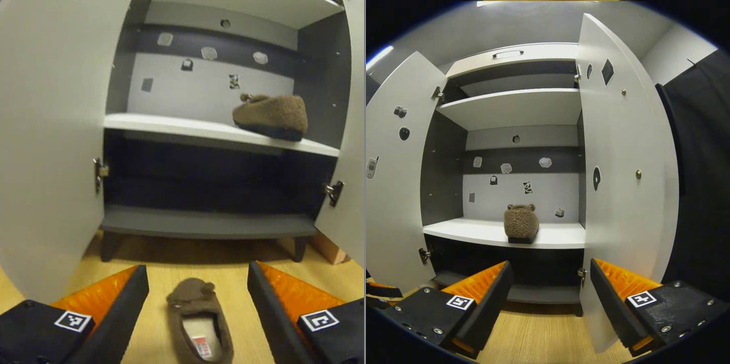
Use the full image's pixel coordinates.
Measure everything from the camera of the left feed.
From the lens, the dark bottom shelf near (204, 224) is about 416 mm away.
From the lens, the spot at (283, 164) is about 635 mm away.
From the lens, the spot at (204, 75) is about 558 mm away.
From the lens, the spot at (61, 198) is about 229 mm away.
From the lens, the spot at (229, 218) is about 439 mm away.
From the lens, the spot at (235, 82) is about 567 mm away.
